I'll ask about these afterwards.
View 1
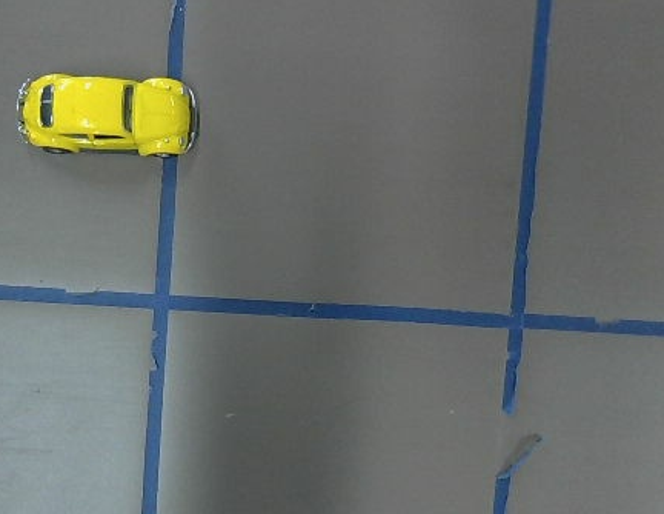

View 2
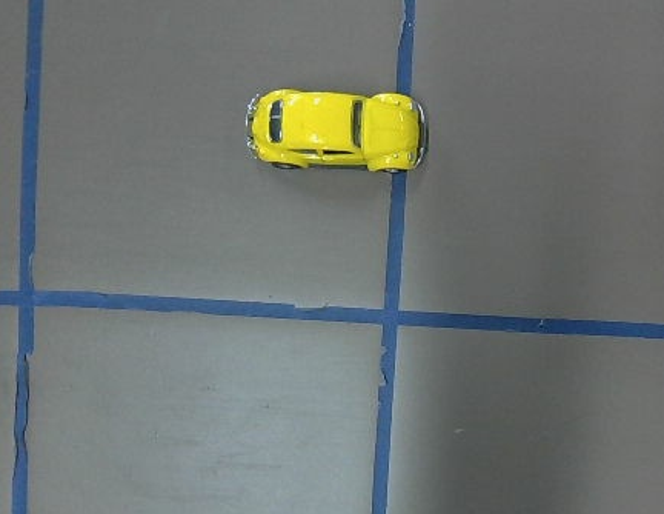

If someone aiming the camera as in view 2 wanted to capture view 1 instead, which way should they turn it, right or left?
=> Right.
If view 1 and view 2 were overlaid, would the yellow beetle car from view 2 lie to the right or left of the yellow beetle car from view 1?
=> Right.
